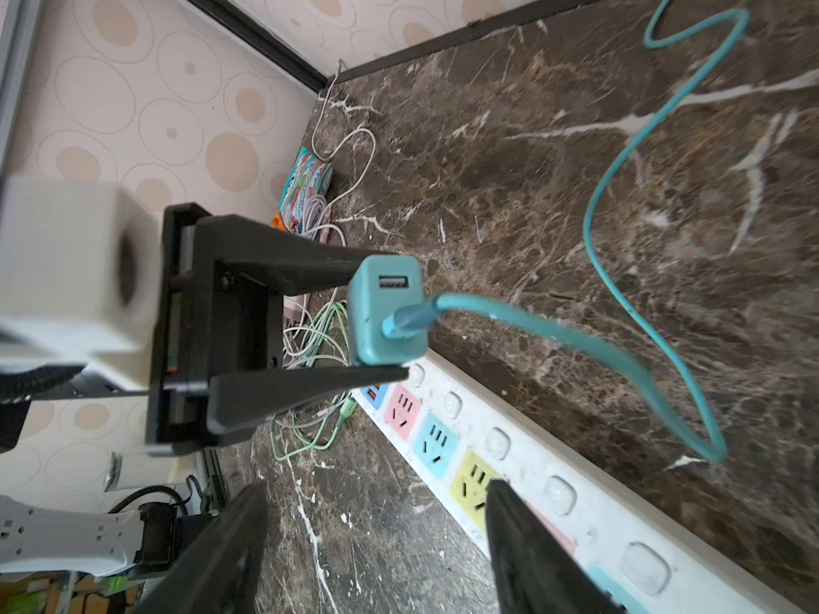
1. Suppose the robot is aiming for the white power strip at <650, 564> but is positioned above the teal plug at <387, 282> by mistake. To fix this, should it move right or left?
right
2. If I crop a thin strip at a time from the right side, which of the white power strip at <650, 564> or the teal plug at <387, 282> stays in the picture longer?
the teal plug
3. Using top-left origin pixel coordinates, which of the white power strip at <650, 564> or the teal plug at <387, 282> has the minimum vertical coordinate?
the teal plug
